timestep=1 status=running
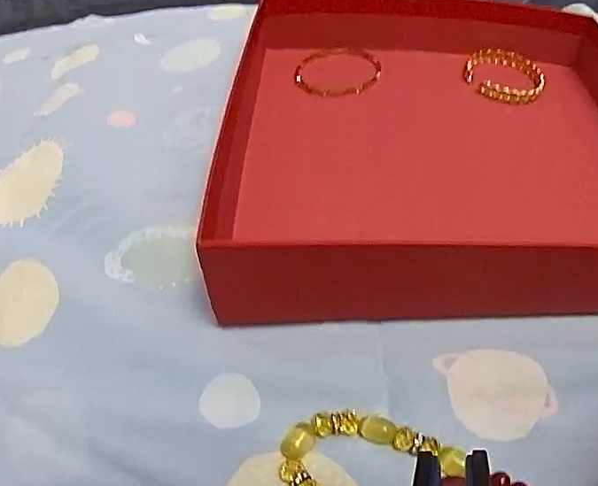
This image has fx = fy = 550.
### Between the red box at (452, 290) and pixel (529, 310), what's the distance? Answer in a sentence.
The real-world distance between the red box at (452, 290) and pixel (529, 310) is approximately 4.0 centimetres.

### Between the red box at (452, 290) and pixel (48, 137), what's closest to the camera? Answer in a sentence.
Of the red box at (452, 290) and pixel (48, 137), the one in front from the camera's view is the red box at (452, 290).

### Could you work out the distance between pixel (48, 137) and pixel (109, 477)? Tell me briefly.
The distance separating pixel (48, 137) and pixel (109, 477) is roughly 23.3 centimetres.

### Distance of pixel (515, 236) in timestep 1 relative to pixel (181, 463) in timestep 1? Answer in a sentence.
A straight line from pixel (181, 463) in timestep 1 to pixel (515, 236) in timestep 1 would be 18.7 centimetres long.

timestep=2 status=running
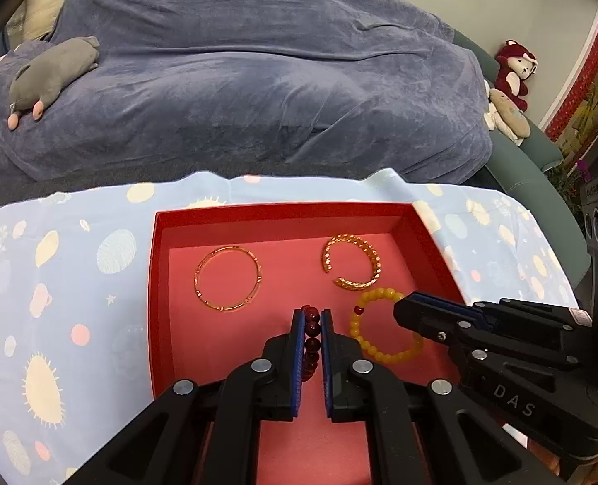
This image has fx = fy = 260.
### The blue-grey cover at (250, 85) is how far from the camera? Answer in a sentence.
Seen from the camera, the blue-grey cover at (250, 85) lies at a depth of 59.2 centimetres.

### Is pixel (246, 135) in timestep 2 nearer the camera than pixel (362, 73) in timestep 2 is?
yes

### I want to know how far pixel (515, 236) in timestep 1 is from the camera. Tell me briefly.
The depth of pixel (515, 236) in timestep 1 is 25.7 centimetres.

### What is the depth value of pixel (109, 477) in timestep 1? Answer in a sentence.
The range from the camera to pixel (109, 477) in timestep 1 is 18.7 centimetres.

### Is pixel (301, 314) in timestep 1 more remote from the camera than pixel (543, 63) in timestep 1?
no

